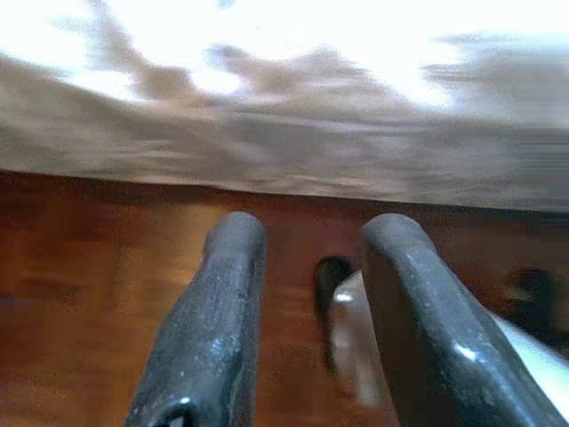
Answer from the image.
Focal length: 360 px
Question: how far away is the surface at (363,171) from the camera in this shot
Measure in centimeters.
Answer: 35.1 cm

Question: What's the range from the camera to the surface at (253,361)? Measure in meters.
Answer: 0.065 m

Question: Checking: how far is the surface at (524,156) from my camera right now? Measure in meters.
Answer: 0.287 m

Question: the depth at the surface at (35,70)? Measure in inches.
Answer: 10.6 in

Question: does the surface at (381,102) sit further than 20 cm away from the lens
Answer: yes

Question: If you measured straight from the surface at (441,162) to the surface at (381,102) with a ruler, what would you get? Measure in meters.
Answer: 0.100 m

